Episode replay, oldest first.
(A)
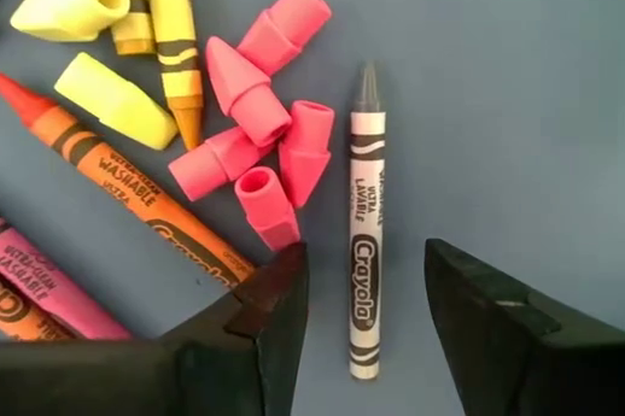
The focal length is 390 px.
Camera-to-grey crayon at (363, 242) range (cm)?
10.2
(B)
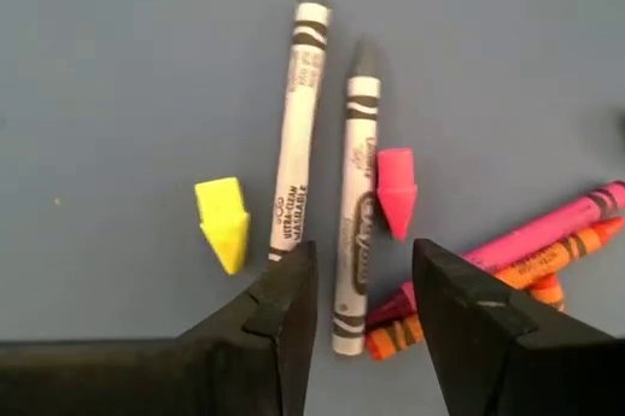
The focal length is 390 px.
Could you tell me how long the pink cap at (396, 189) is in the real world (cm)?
2.6
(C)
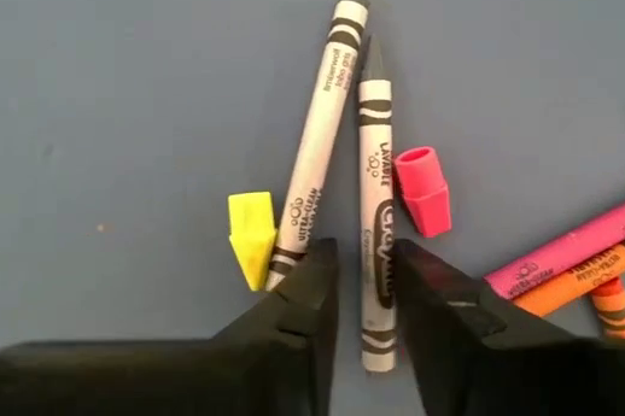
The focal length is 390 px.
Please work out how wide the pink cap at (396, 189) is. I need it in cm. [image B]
1.1
